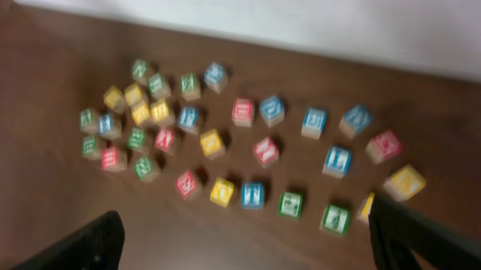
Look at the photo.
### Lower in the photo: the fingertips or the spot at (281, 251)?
the spot at (281, 251)

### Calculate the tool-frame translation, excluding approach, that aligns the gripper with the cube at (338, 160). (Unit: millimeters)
143 to the right and 109 down

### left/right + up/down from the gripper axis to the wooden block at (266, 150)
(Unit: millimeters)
42 to the right and 109 down

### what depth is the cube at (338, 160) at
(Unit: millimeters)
350

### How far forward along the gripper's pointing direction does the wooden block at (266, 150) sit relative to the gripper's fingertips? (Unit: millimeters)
261

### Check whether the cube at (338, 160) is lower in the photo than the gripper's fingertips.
no

